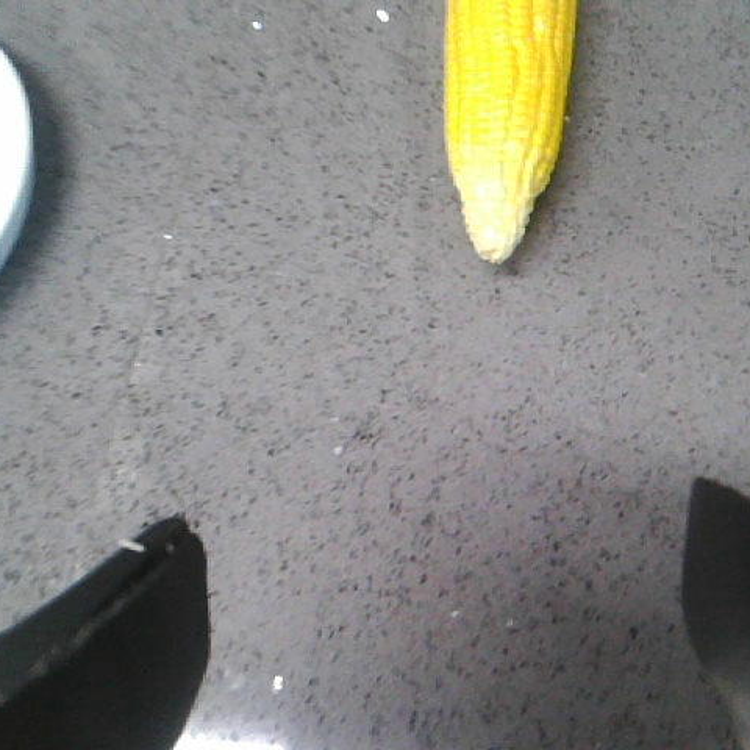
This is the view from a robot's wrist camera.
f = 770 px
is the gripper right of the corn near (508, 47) No
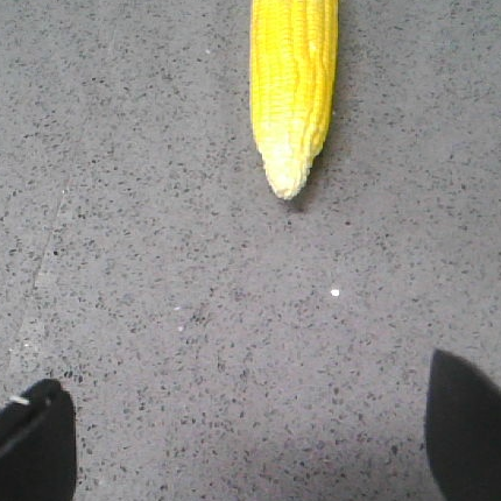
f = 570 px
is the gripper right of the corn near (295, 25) No
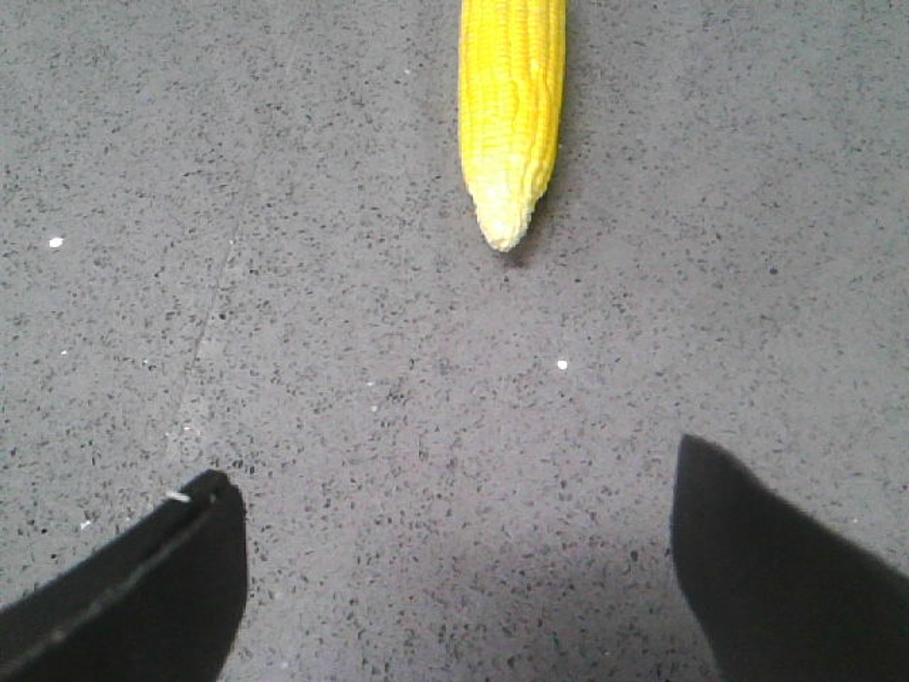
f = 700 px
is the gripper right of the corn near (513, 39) No
